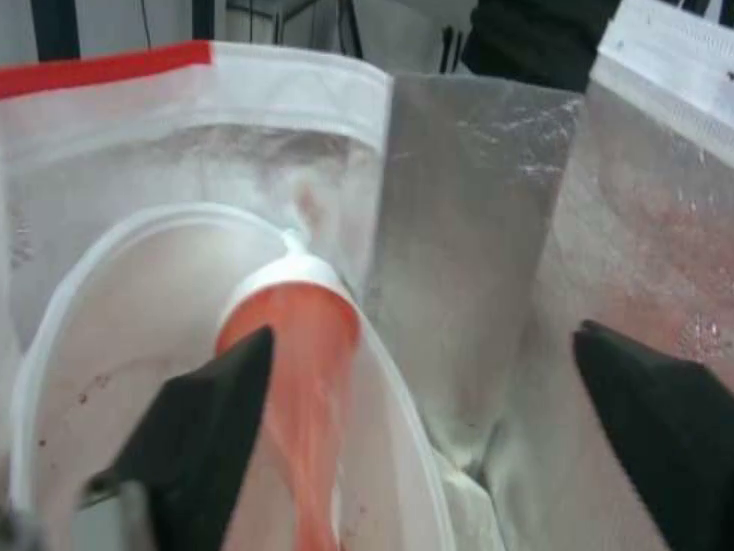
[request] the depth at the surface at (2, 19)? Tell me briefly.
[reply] The range from the camera to the surface at (2, 19) is 29.3 inches.
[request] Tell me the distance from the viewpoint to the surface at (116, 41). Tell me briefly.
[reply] The camera sees the surface at (116, 41) at a depth of 36.8 inches.
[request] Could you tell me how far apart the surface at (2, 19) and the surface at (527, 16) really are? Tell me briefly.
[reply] Between the surface at (2, 19) and the surface at (527, 16), the distance is 30.8 inches.
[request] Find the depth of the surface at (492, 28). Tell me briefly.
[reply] The surface at (492, 28) appears at a camera distance of 31.6 inches.
